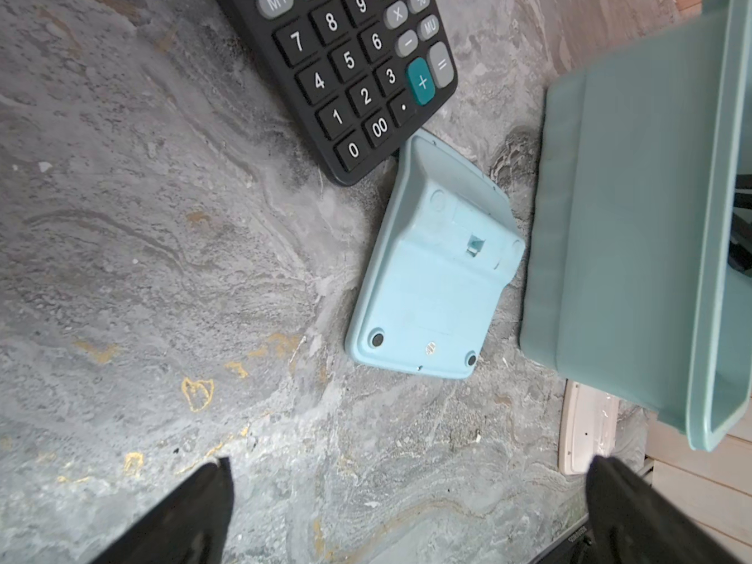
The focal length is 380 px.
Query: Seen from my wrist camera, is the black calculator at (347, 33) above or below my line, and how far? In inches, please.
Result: Up 3.9 in.
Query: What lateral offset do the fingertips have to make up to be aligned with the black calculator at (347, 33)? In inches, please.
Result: Left 1.2 in.
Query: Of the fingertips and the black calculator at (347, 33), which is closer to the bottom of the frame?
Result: The fingertips.
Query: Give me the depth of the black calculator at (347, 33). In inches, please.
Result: About 7.2 in.
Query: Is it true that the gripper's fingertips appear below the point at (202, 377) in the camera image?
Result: Yes.
